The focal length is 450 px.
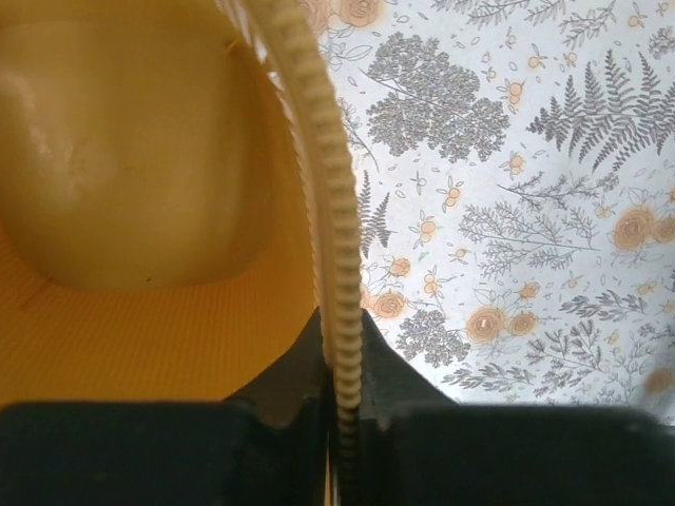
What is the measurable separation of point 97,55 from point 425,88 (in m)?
0.23

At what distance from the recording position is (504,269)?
431 millimetres

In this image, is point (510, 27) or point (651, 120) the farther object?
point (651, 120)

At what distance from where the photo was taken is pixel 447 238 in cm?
40.8

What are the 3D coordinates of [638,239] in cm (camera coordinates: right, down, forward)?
(30.2, -1.3, 44.2)

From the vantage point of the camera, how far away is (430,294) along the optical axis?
0.43 meters

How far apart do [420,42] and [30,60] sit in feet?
0.86

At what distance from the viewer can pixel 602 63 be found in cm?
36.7

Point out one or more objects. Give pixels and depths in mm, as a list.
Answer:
- basket [113,159]: 304 mm

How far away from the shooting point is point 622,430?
0.03 m

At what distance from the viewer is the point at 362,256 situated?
402 mm

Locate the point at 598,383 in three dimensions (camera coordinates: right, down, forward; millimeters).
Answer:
(304, 152, 512)

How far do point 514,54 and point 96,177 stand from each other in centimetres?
32.1

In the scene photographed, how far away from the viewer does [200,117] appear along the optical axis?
0.31m

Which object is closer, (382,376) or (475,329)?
(382,376)

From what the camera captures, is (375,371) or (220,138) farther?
(220,138)

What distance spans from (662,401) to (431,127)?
47.1 centimetres

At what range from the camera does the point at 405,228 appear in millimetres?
397
